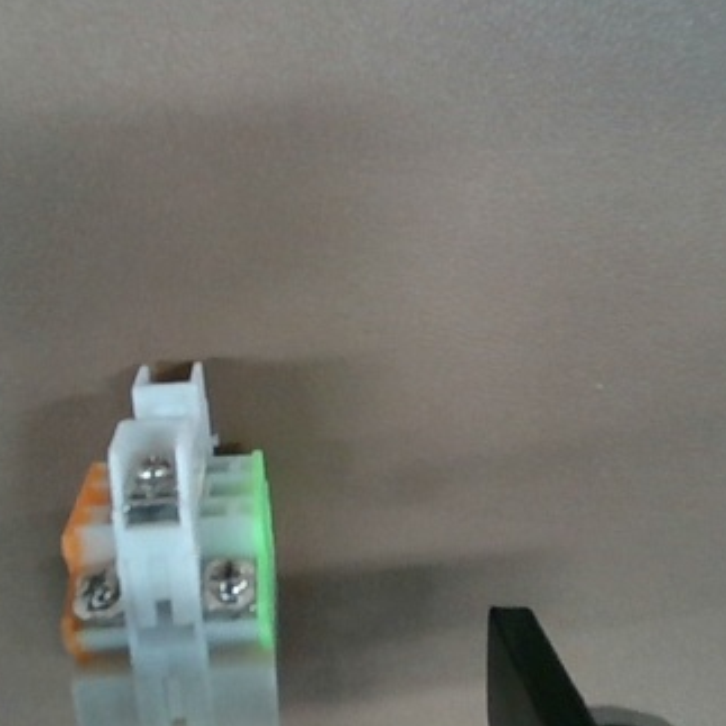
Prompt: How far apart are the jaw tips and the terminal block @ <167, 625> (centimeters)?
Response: 4

